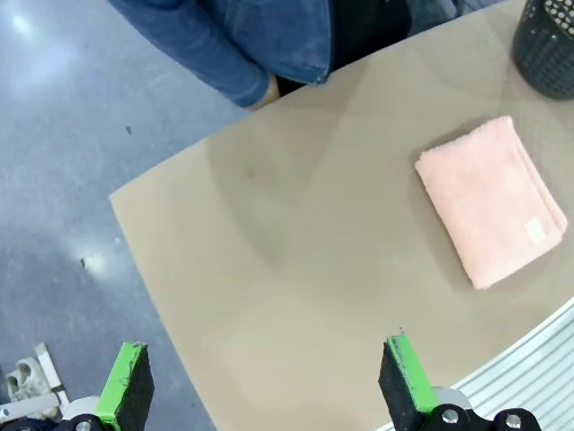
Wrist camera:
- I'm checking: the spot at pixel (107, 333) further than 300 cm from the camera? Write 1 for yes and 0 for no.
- 0
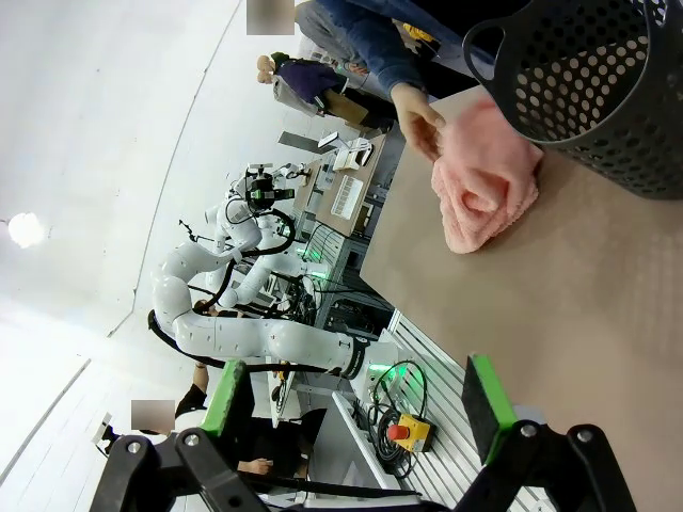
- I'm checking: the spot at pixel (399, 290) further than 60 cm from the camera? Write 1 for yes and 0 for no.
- 1
